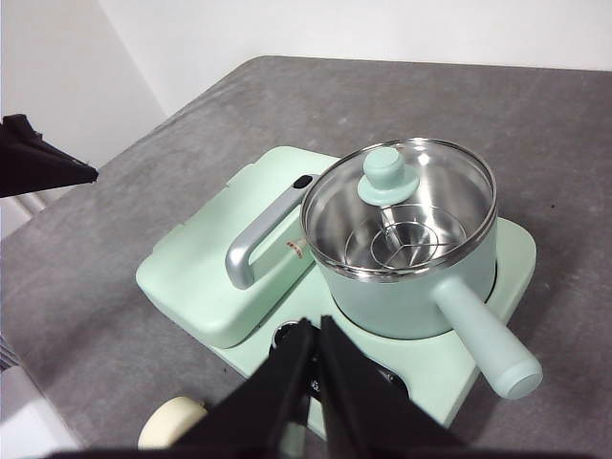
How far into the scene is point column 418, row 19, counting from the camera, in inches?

29

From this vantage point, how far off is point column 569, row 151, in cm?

53

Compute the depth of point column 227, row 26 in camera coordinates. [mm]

1075

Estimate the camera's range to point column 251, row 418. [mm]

74

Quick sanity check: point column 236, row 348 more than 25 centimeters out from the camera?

Yes

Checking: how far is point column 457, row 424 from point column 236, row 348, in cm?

20

